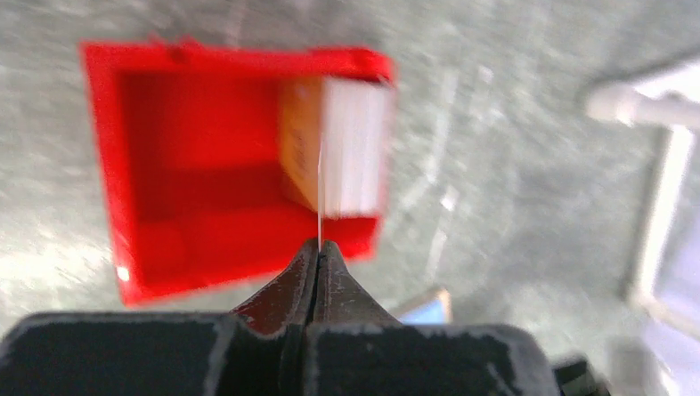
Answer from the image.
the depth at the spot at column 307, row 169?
Around 245 millimeters.
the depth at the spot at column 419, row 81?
Around 315 millimeters.
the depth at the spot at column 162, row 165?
Around 239 millimeters.
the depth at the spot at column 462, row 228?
Around 398 millimeters.
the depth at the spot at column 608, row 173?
Around 504 millimeters.
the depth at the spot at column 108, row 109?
Around 150 millimeters.
